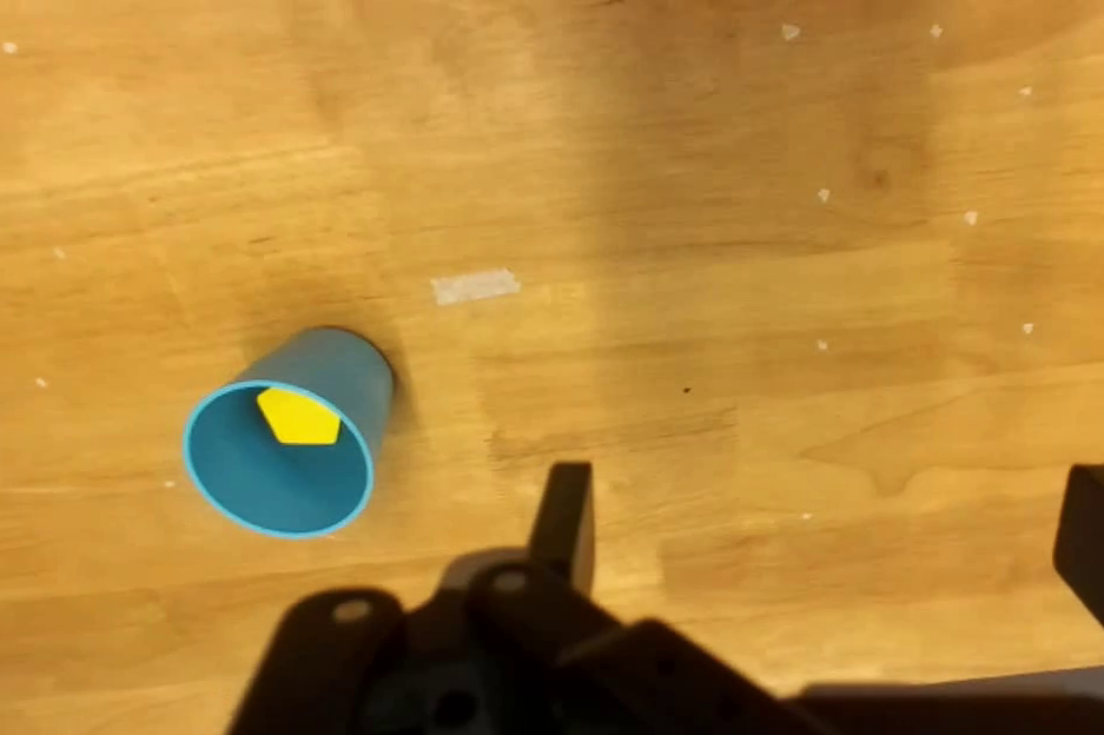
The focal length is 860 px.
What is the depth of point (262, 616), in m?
0.51
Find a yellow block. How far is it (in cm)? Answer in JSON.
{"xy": [301, 419], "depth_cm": 41.7}
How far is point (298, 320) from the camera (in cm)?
42.3
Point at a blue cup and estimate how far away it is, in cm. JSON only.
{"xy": [290, 490], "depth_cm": 41.0}
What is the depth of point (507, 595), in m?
0.11
